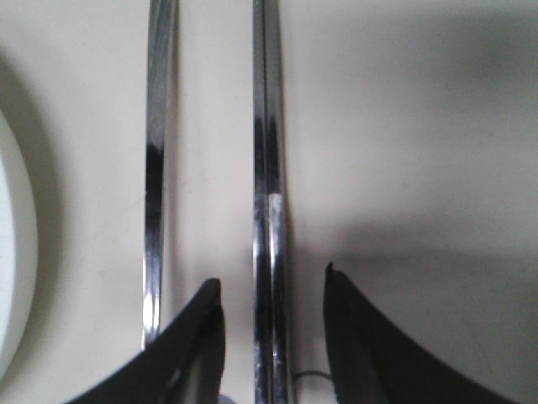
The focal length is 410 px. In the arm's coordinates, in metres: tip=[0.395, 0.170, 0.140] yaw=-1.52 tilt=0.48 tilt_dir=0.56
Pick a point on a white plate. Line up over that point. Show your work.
White plate: at (18, 210)
Where the gripper would land: (290, 294)
Error right in the image: about -0.086 m
Error up in the image: about 0.028 m
Image right, in the arm's axes = (cos(yaw), sin(yaw)) = (cos(-1.52), sin(-1.52)) = (0.051, -0.999)
Image up, in the arm's axes = (-sin(yaw), cos(yaw)) = (0.999, 0.051)
Move = error right * image right + error up * image up = -0.086 * (0.051, -0.999) + 0.028 * (0.999, 0.051) = (0.024, 0.087) m
Goal = tip + move = (0.395, 0.170) + (0.024, 0.087) = (0.419, 0.257) m
Distance to move = sqrt(0.024^2 + 0.087^2) = 0.090 m
Lined up before the move (within 0.02 m)? 0.090 >= 0.02, so no
